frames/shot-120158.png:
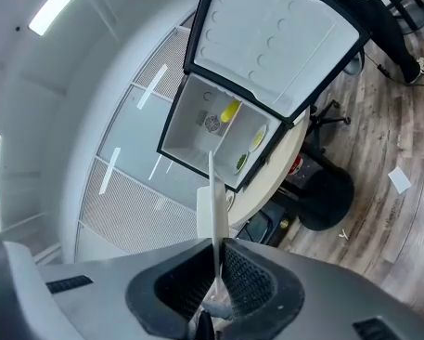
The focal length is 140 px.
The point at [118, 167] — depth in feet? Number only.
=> 5.5
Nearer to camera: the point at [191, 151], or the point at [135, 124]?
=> point at [191, 151]
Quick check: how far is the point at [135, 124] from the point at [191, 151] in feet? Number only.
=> 4.3
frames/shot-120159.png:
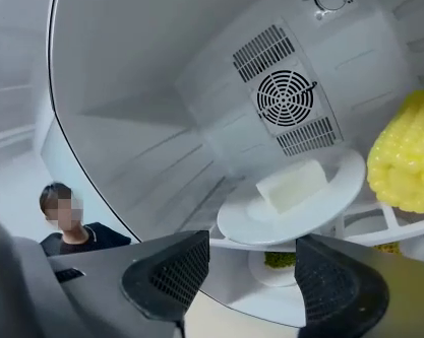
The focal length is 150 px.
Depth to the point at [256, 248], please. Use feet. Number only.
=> 0.4
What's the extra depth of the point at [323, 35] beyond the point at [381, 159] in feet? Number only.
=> 0.2
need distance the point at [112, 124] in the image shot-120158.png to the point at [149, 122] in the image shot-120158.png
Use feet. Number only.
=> 1.9
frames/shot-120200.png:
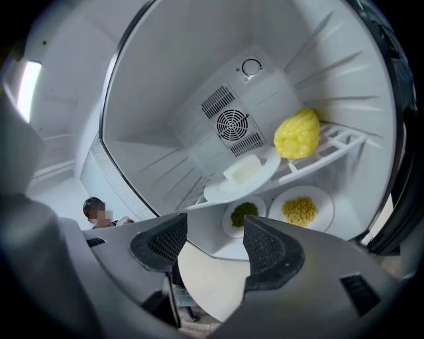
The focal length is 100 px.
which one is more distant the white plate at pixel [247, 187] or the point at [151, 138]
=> point at [151, 138]
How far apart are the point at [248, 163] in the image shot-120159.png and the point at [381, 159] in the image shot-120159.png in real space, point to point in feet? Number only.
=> 0.8
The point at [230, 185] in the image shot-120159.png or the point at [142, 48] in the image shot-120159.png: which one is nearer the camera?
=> point at [142, 48] in the image shot-120159.png
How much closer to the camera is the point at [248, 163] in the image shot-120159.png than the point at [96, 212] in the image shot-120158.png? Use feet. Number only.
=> 4.7
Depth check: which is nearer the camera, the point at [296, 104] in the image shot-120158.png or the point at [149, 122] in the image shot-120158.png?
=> point at [296, 104] in the image shot-120158.png
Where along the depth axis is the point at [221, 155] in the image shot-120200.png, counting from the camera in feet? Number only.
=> 1.0
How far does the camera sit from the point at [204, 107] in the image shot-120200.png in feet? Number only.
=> 0.8
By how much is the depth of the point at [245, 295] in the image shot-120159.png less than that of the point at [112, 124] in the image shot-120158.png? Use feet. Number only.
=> 4.6
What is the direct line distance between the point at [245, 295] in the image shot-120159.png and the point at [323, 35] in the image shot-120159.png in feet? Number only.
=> 1.4
